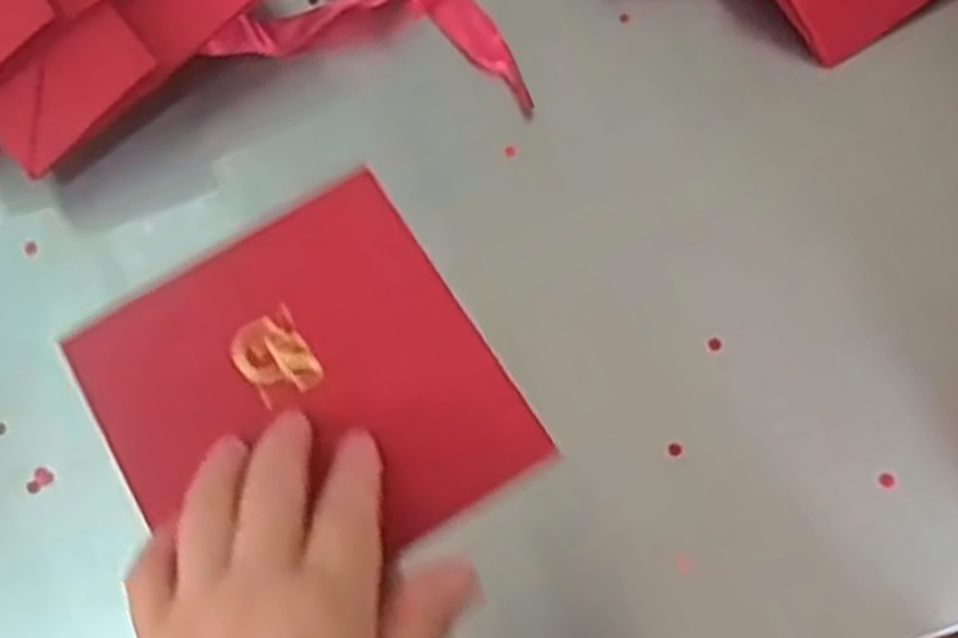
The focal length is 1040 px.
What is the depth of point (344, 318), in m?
0.387
